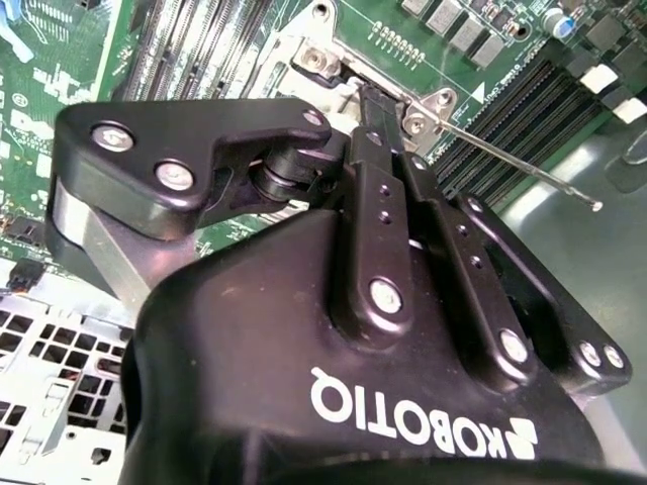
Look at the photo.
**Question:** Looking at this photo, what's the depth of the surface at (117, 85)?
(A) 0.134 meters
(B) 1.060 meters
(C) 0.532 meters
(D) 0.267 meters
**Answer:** A

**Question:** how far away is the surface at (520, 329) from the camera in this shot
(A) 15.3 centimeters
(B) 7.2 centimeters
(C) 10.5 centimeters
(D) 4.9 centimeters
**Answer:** B

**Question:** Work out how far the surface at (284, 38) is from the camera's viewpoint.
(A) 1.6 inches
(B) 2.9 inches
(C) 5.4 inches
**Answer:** C

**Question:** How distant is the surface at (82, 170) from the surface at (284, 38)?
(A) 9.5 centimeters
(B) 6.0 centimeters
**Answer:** A

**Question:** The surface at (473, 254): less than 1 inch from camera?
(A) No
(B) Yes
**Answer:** A

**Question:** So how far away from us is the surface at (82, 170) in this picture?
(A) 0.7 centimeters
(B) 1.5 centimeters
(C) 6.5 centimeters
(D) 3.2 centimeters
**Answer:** C

